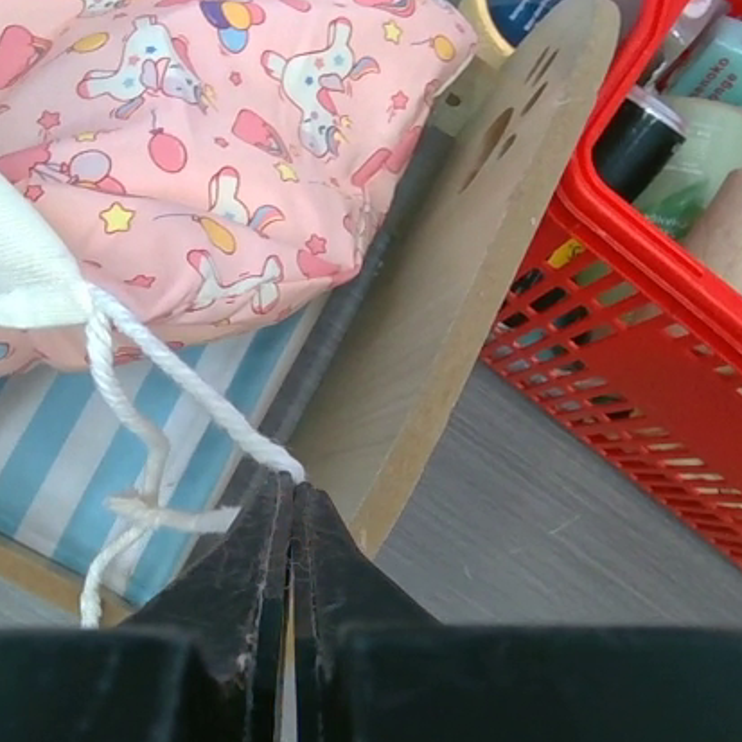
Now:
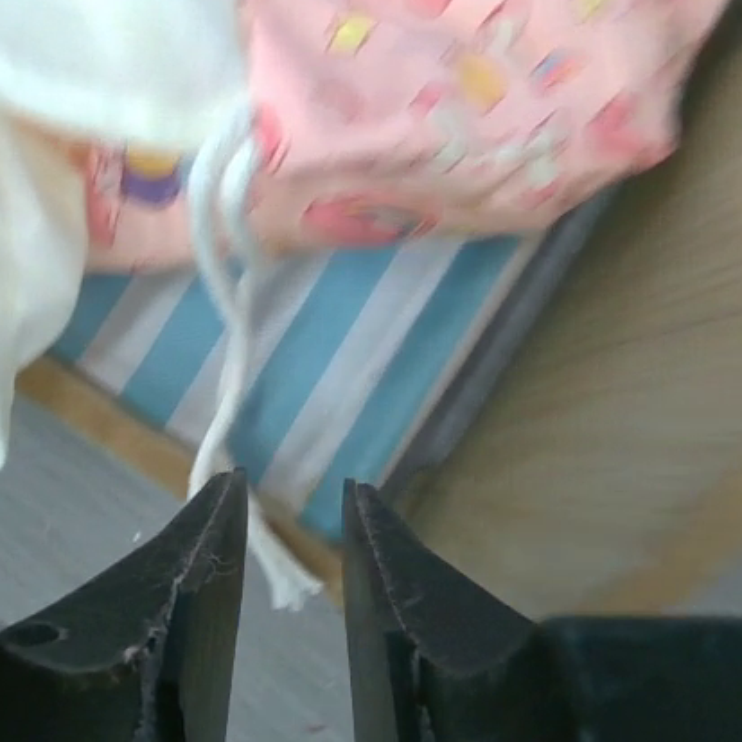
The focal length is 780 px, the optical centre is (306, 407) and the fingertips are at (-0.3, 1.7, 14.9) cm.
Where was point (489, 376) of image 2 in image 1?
[289, 426]
